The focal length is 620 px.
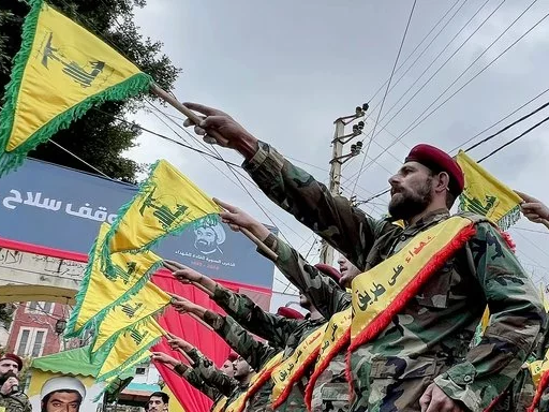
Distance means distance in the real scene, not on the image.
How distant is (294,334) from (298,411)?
78 cm

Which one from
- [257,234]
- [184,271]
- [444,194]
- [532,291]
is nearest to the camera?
[532,291]

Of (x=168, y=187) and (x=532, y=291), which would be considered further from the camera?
(x=168, y=187)

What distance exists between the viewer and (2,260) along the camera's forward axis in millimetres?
8609

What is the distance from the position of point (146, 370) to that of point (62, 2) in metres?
19.3

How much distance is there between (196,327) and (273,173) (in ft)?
21.1

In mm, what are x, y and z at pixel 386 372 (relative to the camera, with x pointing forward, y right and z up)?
(1937, 350, -521)

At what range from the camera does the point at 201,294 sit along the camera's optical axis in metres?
8.32

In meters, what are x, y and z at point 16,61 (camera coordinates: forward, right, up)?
(2.93, -1.20, 0.67)

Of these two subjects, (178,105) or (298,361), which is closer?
(178,105)

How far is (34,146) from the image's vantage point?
2.75 metres

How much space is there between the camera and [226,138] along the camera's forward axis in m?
2.09

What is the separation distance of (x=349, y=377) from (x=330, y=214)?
57 centimetres

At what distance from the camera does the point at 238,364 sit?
568cm

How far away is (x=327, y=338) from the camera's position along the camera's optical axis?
3369mm

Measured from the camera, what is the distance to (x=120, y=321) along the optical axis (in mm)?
6475

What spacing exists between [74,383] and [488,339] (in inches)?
112

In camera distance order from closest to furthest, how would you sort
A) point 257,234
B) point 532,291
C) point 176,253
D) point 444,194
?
point 532,291, point 444,194, point 257,234, point 176,253

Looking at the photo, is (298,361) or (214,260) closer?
(298,361)

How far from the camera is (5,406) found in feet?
20.5

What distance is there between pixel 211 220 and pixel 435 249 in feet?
11.5

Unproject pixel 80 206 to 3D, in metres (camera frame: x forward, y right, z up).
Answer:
(8.64, -2.67, -0.01)

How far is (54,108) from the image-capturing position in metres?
2.84
